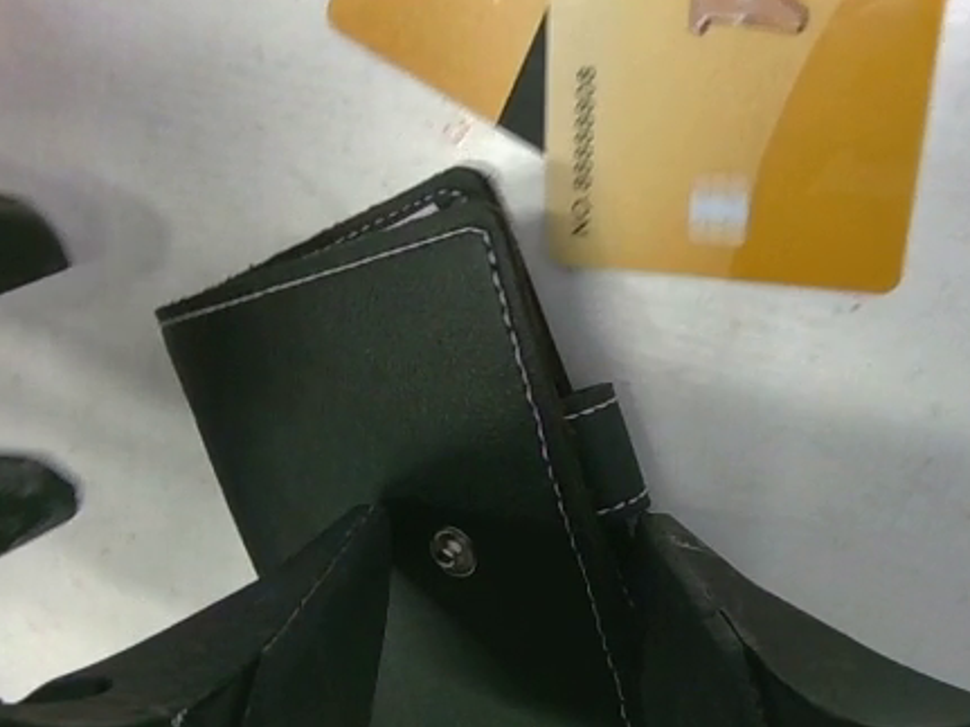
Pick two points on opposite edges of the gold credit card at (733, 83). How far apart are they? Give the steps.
Real size ~ 5.4 cm
Opposite edges: (547, 81), (928, 86)
Size in the image = sqrt((928 - 547)**2 + (86 - 81)**2) = 381 px
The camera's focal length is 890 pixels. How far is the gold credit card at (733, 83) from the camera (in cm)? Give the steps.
Depth = focal length * real size / size in the image = 890 * 5.4 / 381 = 12.6 cm
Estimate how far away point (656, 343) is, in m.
0.14
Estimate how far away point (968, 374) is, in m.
0.12
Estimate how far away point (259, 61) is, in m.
0.15
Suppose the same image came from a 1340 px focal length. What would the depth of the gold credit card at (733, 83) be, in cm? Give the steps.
Depth = focal length * real size / size in the image = 1340 * 5.4 / 381 = 19.0 cm
